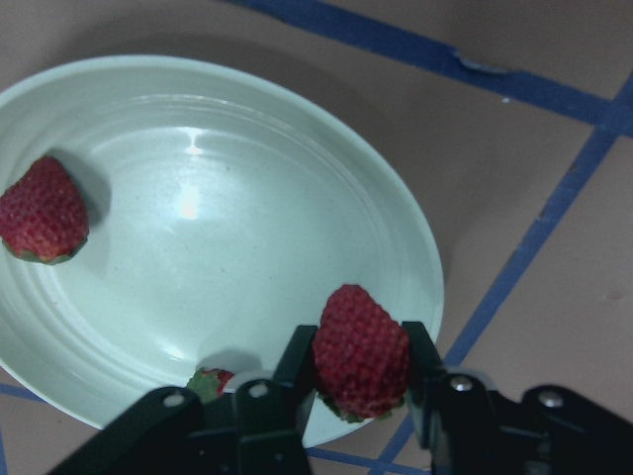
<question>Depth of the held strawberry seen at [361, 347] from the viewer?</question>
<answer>Close to 12.2 cm.</answer>
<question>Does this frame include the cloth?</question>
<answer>no</answer>
